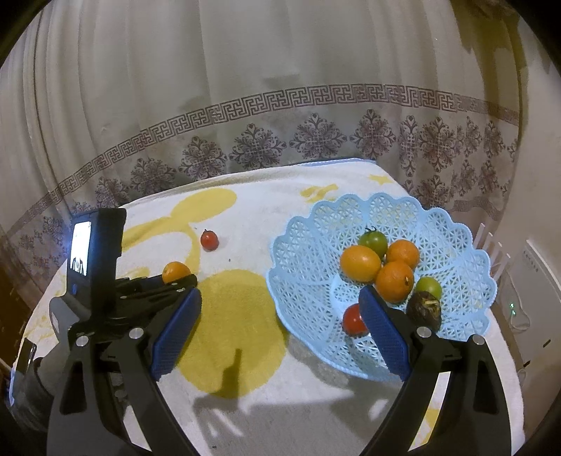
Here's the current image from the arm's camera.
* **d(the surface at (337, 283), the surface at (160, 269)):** 255 mm
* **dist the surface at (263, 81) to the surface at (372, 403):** 576 mm
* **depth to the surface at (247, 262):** 276 mm
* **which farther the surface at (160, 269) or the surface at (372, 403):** The surface at (160, 269)
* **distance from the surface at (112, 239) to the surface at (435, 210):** 320 mm
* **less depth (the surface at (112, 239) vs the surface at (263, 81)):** The surface at (112, 239)
